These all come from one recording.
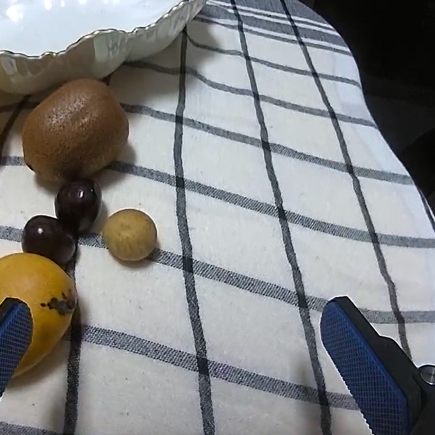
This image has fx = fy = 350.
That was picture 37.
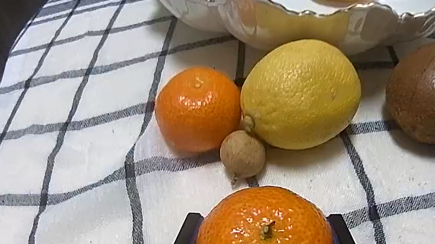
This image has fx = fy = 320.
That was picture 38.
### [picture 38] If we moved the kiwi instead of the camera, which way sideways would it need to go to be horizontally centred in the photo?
left

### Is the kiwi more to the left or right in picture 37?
left

